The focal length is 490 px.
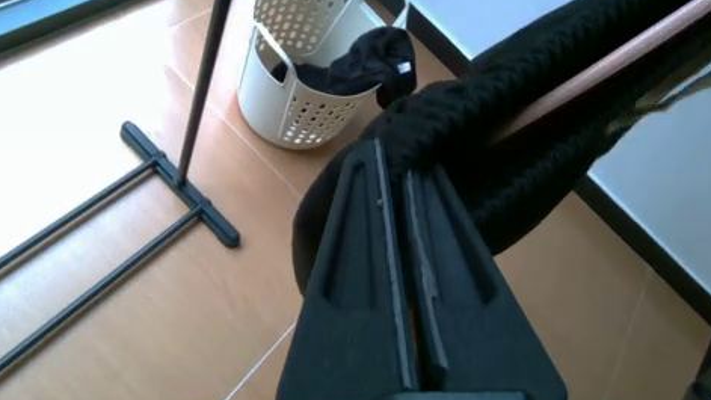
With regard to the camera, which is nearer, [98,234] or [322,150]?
[98,234]

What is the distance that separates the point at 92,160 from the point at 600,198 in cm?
155.8

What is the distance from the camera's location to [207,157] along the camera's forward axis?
49.91 inches

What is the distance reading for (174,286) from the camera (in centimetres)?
111.6

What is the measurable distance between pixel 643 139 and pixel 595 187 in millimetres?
246

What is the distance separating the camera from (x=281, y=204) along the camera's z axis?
1.299 meters

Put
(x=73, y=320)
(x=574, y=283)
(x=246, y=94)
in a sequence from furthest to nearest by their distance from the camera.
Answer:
(x=574, y=283) → (x=246, y=94) → (x=73, y=320)

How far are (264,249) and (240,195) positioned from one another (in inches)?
6.12

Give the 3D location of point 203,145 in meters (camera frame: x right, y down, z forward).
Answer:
(-0.395, -0.141, 1.275)

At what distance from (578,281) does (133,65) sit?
1.477m

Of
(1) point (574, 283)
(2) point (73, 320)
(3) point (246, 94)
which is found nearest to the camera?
(2) point (73, 320)

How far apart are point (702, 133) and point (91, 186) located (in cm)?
161.6

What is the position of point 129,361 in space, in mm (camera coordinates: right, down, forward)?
(-466, 333, 1022)

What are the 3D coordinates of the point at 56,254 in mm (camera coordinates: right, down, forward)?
(-635, 116, 1045)

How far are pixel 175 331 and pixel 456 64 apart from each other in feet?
3.950

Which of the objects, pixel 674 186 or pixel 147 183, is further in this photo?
pixel 674 186

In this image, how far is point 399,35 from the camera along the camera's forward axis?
1207mm

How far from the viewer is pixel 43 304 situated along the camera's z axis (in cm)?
99.8

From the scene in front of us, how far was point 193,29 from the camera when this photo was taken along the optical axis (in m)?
1.426

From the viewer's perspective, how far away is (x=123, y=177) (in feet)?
3.791

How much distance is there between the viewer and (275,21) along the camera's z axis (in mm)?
1321

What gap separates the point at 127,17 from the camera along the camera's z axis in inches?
53.53
